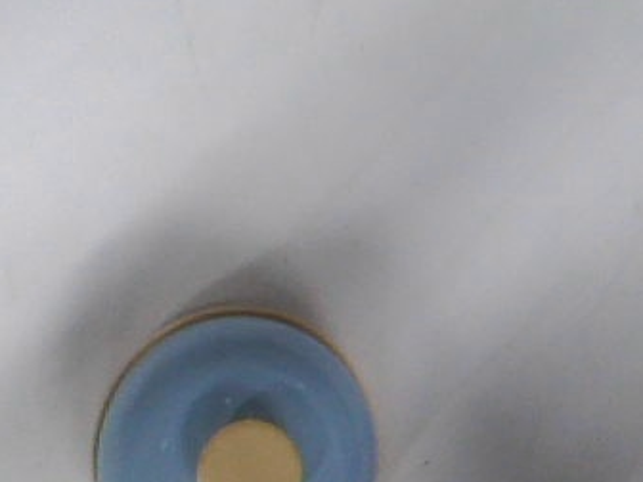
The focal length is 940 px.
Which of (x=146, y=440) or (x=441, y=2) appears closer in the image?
(x=146, y=440)

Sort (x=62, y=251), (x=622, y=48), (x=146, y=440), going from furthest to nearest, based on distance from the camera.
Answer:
(x=622, y=48) → (x=62, y=251) → (x=146, y=440)

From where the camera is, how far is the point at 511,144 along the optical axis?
0.23 m

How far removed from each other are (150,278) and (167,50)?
0.05 metres

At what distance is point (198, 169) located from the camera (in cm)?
21.5

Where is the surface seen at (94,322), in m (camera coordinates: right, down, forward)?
(-0.050, 0.018, 0.210)

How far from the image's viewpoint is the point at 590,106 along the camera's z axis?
0.23 meters

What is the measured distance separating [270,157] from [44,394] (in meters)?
0.07

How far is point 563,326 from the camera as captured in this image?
0.734 ft

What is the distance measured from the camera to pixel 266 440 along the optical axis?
0.574 ft

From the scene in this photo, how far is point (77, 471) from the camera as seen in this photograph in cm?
20.7

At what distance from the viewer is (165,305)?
8.34 inches

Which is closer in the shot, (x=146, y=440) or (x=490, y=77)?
(x=146, y=440)

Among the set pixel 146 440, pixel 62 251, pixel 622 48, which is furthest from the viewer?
pixel 622 48

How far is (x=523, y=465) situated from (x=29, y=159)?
0.434 feet

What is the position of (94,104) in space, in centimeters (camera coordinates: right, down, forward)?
(-5.2, -3.1, 21.3)

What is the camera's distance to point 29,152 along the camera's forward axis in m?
0.21

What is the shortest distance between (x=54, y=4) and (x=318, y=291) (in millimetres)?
89

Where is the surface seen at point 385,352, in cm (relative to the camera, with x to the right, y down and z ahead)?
(1.5, 2.6, 21.7)

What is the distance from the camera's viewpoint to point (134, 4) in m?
0.22

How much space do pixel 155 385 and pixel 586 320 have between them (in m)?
0.10

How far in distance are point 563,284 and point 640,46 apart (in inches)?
2.47
